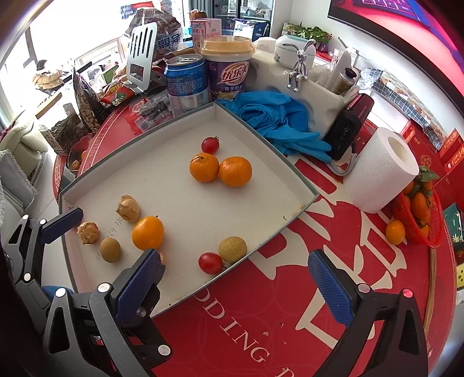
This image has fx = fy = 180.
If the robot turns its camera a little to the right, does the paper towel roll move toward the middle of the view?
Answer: yes
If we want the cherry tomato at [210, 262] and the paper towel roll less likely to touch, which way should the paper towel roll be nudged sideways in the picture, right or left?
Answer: right
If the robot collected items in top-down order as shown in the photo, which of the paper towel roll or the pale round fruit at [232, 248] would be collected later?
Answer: the pale round fruit
